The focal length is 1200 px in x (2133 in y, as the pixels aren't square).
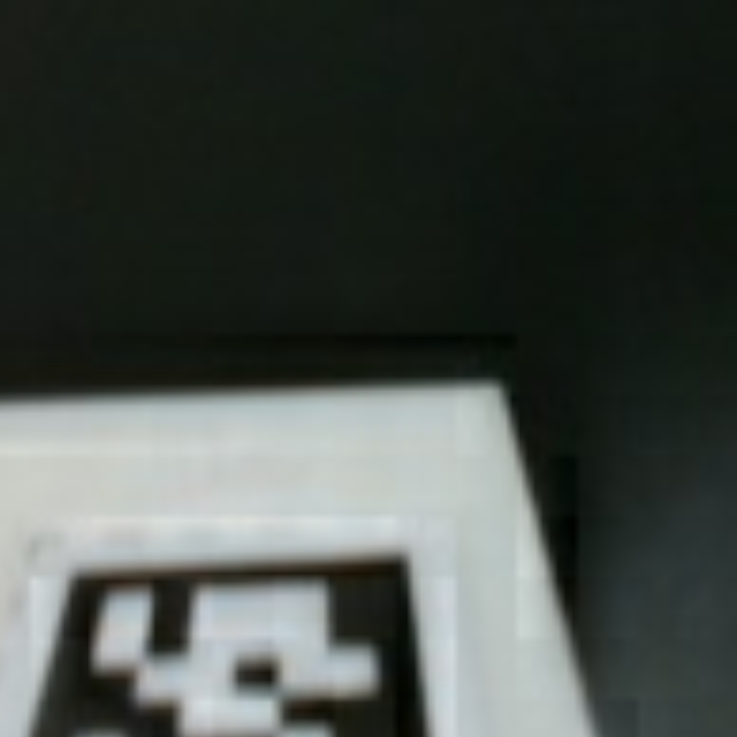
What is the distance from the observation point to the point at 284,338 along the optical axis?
0.309ft

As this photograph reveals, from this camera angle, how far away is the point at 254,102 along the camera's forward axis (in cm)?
9.1

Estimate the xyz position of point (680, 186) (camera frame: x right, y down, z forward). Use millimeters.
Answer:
(24, -8, 93)

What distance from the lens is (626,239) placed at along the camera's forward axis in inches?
3.67

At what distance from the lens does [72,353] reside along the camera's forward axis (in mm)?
94

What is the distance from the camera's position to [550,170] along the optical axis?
9.2 centimetres

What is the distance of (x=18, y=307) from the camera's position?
3.67 inches

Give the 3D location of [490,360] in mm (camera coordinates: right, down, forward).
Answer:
(10, 0, 95)

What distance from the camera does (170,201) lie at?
92mm

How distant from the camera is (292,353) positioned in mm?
94

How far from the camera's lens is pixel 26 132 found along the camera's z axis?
0.091m

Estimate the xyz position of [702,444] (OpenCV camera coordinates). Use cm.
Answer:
(2.7, 0.3, 9.6)
